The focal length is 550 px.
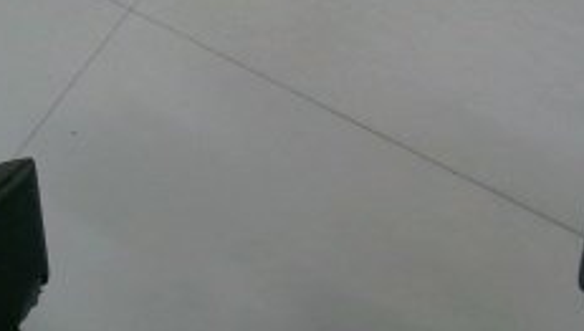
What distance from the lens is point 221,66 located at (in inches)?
7.29

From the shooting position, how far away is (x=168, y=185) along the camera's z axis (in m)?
0.171

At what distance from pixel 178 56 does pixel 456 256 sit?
110 millimetres

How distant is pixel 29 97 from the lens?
0.590ft

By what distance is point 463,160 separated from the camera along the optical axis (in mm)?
176

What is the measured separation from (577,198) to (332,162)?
0.246 ft

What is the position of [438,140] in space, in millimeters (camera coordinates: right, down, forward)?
(46, -8, 178)

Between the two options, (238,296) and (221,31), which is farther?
(221,31)

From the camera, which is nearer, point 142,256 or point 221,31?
point 142,256

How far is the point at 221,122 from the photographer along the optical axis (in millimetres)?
178

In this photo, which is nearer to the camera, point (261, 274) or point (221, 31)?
point (261, 274)

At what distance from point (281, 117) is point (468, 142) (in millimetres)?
60

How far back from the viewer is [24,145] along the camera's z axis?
17.4 cm

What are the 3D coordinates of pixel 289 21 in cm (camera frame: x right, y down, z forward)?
(-0.1, -5.1, 19.2)

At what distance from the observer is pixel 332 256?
16.5 cm

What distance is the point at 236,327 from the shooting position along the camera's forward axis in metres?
0.157

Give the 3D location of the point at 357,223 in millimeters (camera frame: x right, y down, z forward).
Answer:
(20, 17, 168)

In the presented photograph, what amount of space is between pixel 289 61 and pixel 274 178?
0.042 metres

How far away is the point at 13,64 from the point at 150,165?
2.49 inches

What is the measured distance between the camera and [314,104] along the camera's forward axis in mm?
181

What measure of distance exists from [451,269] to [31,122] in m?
0.140
